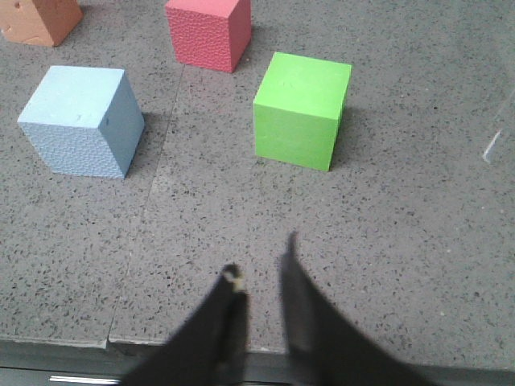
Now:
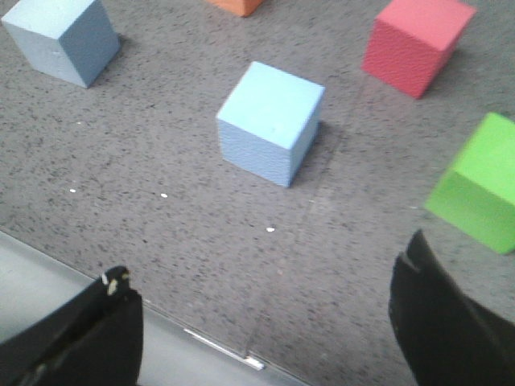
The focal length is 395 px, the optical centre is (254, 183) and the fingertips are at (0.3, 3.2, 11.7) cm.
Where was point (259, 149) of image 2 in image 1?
[74, 141]
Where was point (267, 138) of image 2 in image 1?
[74, 125]
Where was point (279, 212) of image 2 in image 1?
[120, 202]
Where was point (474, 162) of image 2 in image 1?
[268, 92]
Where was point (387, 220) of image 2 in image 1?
[225, 176]
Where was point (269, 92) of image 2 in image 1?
[70, 86]
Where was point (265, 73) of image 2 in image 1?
[64, 71]
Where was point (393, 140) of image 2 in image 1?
[218, 110]
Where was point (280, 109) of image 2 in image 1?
[83, 97]
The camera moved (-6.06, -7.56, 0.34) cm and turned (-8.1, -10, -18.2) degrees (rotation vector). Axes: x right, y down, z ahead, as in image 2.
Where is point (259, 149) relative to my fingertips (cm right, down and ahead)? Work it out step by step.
In image 1: (74, 141)
Lens distortion: small
Without the rotation = (74, 141) rotated by (8.1, 10, 18.2) degrees = (176, 45)
Shift in y = 45 − 149 = -104 px
Pixels from centre = 45 − 183 = -138 px
Depth = (focal length × move down − pixels from centre × move ahead) / shift = (395 × (-7.56) − (-138) × 0.34) / (-104) = (-2986.2 − (-46.92)) / (-104) = -2939.28 / (-104) = 28.3 cm
Right of the camera = (x − centre x) × depth / focal length = (259 − 254) × 28.3 / 395 = 0.4 cm
Down from the camera = (y − centre y) × depth / focal length = (149 − 183) × 28.3 / 395 = -2.4 cm
From the fingertips = (right, down, depth) − fingertips = (0.4, -2.4, 28.3) − (0.3, 3.2, 11.7) = (0.1, -5.6, 16.6) cm
Would closing now pinch that exact spot? no
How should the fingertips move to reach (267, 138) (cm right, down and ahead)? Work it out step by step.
In image 1: (74, 125)
Lens distortion: small
Without the rotation = (74, 125) rotated by (8.1, 10, 18.2) degrees = (180, 30)
Shift in y = 30 − 138 = -108 px
Pixels from centre = 30 − 183 = -153 px
Depth = (focal length × move down − pixels from centre × move ahead) / shift = (395 × (-7.56) − (-153) × 0.34) / (-108) = (-2986.2 − (-52.02)) / (-108) = -2934.18 / (-108) = 27.2 cm
Right of the camera = (x − centre x) × depth / focal length = (267 − 254) × 27.2 / 395 = 0.9 cm
Down from the camera = (y − centre y) × depth / focal length = (138 − 183) × 27.2 / 395 = -3.1 cm
From the fingertips = (right, down, depth) − fingertips = (0.9, -3.1, 27.2) − (0.3, 3.2, 11.7) = (0.6, -6.3, 15.5) cm
Would closing now pinch that exact spot? no
